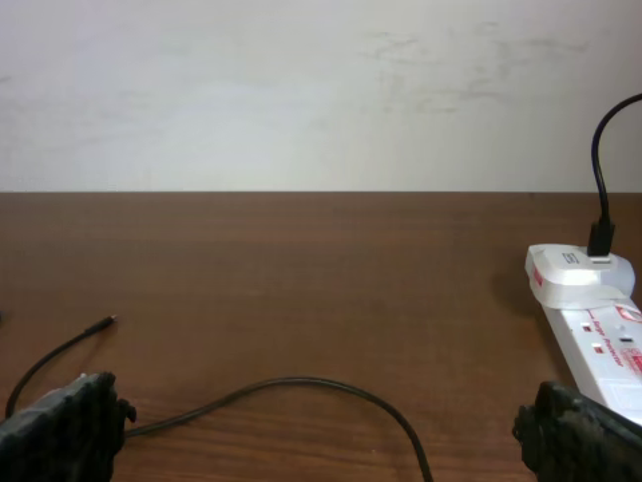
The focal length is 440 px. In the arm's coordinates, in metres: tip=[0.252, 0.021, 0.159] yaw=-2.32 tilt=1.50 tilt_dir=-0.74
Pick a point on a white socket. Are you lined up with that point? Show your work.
White socket: pixel (619, 340)
Going straight down, the gripper lands: below the picture
Offset right in the picture ≈ 0.199 m
Offset up in the picture ≈ 0.170 m
Picture right, in the arm's axes = (cos(yaw), sin(yaw)) = (cos(-2.32), sin(-2.32)) = (-0.681, -0.732)
Picture up, in the arm's axes = (-sin(yaw), cos(yaw)) = (0.732, -0.681)
Move = offset right · picture right + offset up · picture up = 0.199 · (-0.681, -0.732) + 0.170 · (0.732, -0.681) = (-0.011, -0.261) m
Target = tip + move = (0.252, 0.021) + (-0.011, -0.261) = (0.241, -0.240) m
Distance to move = √((-0.011)² + (-0.261)²) = 0.261 m
Lined up (within 0.02 m)? 0.261 ≥ 0.02, so no
